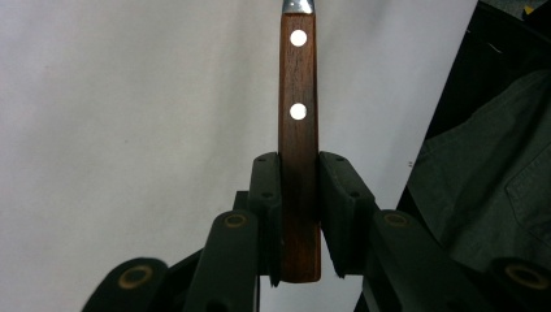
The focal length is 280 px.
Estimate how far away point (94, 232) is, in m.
0.133
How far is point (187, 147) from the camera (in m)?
0.140
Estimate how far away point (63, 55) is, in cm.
13.3
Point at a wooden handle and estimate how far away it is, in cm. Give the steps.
Pixel: (300, 263)
Endpoints: (278, 148), (317, 147)
Span in the image = sqrt((317 - 278)**2 + (148 - 147)**2) = 39 px
Real span ~ 1.2 cm
Depth = focal length * real span / span in the image = 280 * 1.2 / 39 = 8.6 cm
